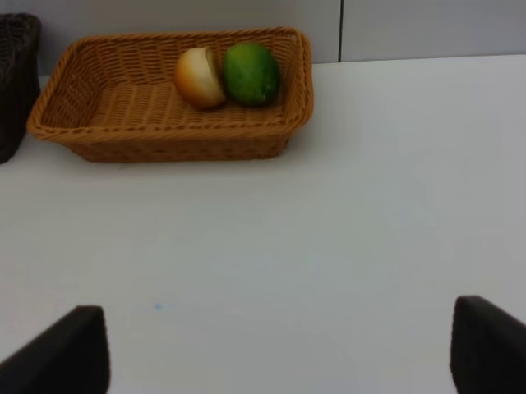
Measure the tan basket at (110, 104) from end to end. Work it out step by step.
Real size: about 27.7 cm
Edge pixels: (36, 103), (312, 91)
Size in pixels = sqrt((312 - 36)^2 + (103 - 91)^2) = 276 px
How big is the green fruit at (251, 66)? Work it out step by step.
Real size: about 6.7 cm
Edge pixels: (251, 43), (251, 105)
Size in pixels = 105 - 43 = 62 px
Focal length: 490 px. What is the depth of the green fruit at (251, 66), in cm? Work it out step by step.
Depth = focal length * real size / size in pixels = 490 * 6.7 / 62 = 53.0 cm
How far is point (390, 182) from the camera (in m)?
0.48
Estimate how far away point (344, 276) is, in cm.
40.7
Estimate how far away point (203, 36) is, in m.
0.57
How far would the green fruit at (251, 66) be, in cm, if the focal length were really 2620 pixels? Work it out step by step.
Depth = focal length * real size / size in pixels = 2620 * 6.7 / 62 = 283.1 cm
